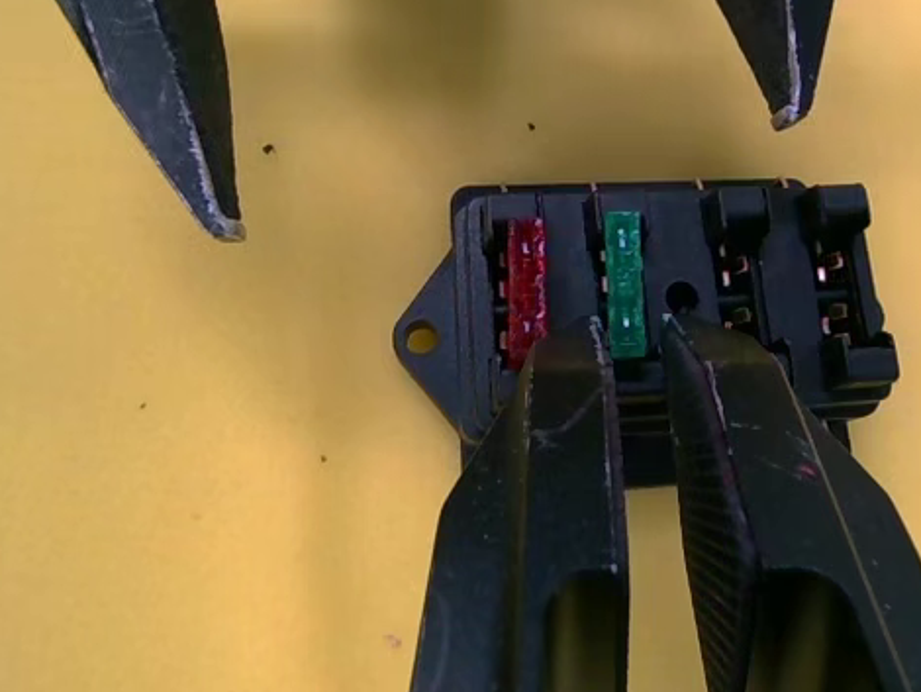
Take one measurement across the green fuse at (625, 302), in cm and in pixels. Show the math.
Real span ≈ 2.2 cm
Endpoints: (622, 212), (628, 357)
Span in the image = √((628 - 622)² + (357 - 212)²) = 145 px
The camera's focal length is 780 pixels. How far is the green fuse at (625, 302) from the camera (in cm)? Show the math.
Distance = focal length · real span / span in the image = 780 · 2.2 / 145 = 11.8 cm
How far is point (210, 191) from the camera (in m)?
0.091
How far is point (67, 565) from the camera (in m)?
0.112
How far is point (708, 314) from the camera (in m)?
0.119
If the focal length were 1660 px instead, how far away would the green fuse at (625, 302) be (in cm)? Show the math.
Distance = focal length · real span / span in the image = 1660 · 2.2 / 145 = 25.2 cm
